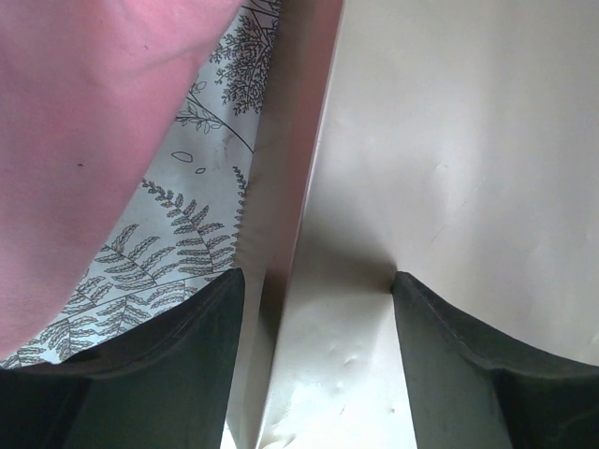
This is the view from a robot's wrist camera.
Would you say the spot at (489, 328) is behind the spot at (392, 291), depth-wise, from the camera's view? -> nope
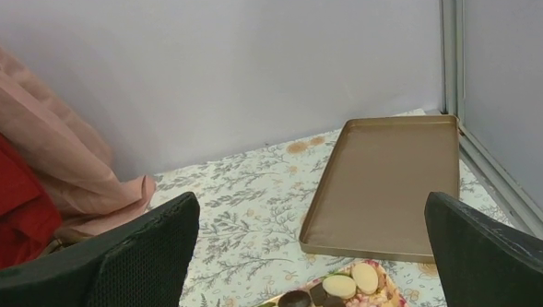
Would you say the spot at (8, 28) is behind the spot at (174, 298), depth-wise, from the camera's view? -> yep
